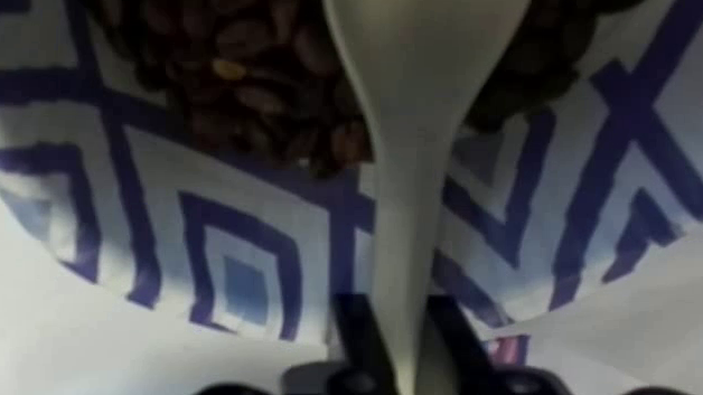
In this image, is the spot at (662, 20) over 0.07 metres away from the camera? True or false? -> True.
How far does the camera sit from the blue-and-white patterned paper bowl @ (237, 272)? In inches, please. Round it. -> Approximately 6 inches.
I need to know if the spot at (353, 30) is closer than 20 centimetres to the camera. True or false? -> True.
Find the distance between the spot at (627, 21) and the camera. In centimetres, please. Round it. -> Approximately 16 centimetres.
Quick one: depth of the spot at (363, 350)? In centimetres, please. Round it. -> Approximately 14 centimetres.
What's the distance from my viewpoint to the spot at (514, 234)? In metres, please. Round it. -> Approximately 0.16 metres.
